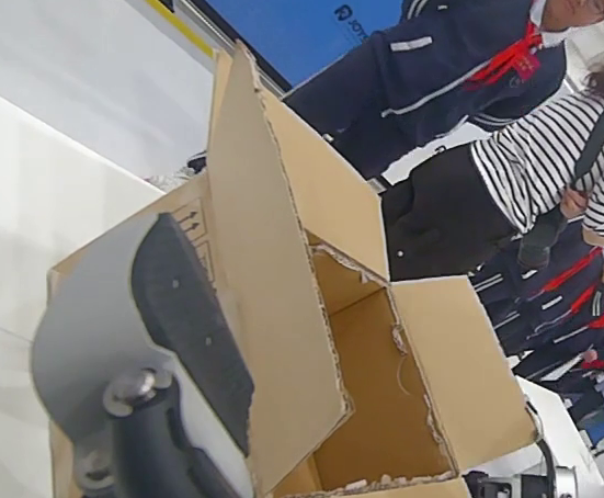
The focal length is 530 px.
The range from the camera to point (59,163) is 1.8 feet.
Of the two, point (32,15) and point (11,353), the one nearest the camera is point (11,353).
In the real scene, point (11,353) and point (32,15) are separated by 5.4 feet, point to point.
